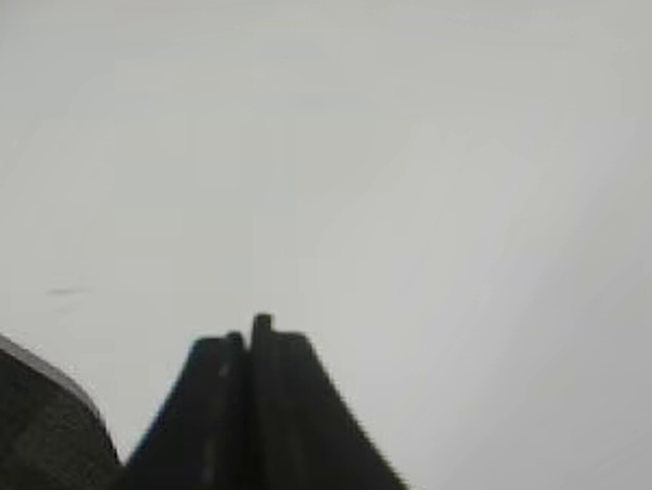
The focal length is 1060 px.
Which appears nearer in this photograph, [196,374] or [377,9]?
[196,374]

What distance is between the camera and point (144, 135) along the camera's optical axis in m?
0.40

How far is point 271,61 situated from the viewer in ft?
1.39

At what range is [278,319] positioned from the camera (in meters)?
0.36

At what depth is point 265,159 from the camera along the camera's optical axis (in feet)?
1.31

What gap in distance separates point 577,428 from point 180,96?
191mm

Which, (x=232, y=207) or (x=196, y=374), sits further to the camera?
(x=232, y=207)

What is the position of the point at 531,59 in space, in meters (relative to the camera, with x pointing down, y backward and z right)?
(-0.074, -0.429, 0.082)

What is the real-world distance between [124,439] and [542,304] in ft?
0.48

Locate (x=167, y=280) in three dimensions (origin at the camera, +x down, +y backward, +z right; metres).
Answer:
(0.013, -0.371, -0.055)

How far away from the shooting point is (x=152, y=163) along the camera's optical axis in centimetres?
39.7

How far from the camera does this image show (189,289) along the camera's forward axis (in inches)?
14.54

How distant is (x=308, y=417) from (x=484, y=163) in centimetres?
31.2

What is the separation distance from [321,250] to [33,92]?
135 millimetres

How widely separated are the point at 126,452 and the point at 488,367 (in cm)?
12.1

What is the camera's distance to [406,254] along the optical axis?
379 millimetres

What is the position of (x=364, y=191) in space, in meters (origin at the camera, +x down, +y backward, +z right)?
(-0.020, -0.393, 0.014)

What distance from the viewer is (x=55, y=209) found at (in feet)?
1.26

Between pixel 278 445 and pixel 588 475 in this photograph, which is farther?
pixel 588 475

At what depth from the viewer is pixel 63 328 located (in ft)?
1.18
